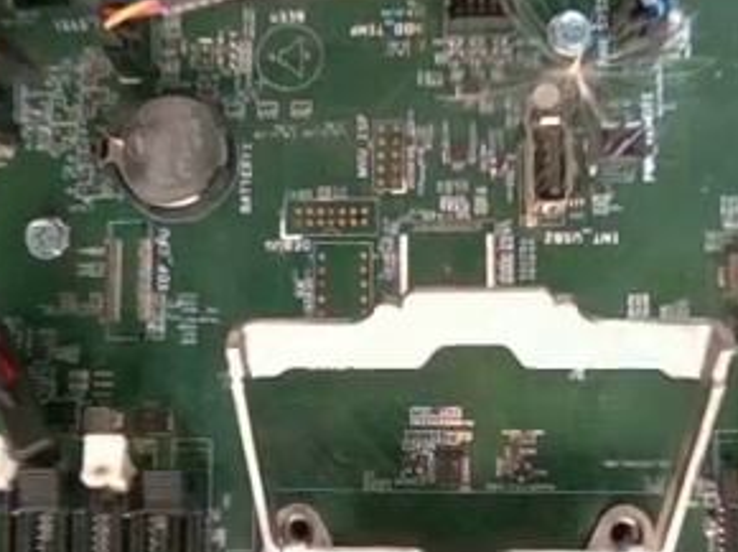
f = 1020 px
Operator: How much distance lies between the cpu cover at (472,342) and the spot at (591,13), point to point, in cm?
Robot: 6.2 centimeters.
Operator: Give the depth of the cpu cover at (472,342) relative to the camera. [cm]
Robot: 17.6 centimeters.
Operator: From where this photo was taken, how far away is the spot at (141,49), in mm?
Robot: 180 millimeters.
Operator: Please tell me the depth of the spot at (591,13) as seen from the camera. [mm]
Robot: 184 millimeters.
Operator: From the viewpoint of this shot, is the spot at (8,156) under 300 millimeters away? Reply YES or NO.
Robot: YES.
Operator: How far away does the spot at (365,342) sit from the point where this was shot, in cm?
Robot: 17.6 centimeters.
